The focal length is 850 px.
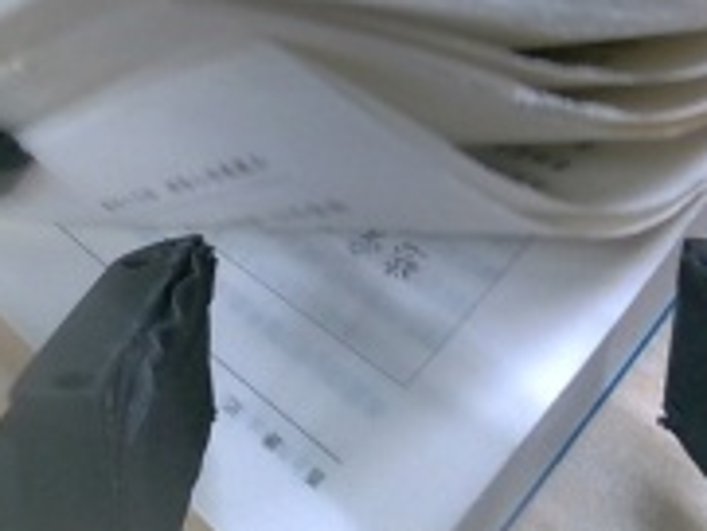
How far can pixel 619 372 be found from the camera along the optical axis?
13.1cm

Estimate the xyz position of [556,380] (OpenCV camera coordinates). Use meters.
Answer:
(0.031, 0.018, 0.131)

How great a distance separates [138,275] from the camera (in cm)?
8.6

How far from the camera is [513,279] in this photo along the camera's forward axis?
5.15 inches

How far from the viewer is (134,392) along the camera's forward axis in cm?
7.3

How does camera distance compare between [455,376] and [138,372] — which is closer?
[138,372]

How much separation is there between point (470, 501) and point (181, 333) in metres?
0.061

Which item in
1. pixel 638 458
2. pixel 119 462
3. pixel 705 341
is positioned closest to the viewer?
pixel 119 462

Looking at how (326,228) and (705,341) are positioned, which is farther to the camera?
(326,228)

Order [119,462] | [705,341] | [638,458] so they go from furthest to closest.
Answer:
[638,458]
[705,341]
[119,462]

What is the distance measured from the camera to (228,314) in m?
0.143

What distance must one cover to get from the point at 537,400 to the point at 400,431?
22mm

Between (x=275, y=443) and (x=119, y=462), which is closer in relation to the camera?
(x=119, y=462)

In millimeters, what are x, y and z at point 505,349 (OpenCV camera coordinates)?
(22, 12, 124)

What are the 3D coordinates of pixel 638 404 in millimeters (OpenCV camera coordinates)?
(43, 21, 129)

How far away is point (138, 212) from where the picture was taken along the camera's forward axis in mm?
154

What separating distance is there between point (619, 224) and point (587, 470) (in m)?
0.036

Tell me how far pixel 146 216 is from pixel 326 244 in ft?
0.114

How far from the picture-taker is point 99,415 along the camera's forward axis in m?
0.066

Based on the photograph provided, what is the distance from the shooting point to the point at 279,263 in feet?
0.478

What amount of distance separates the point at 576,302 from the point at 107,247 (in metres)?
0.089

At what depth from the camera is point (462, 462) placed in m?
0.129
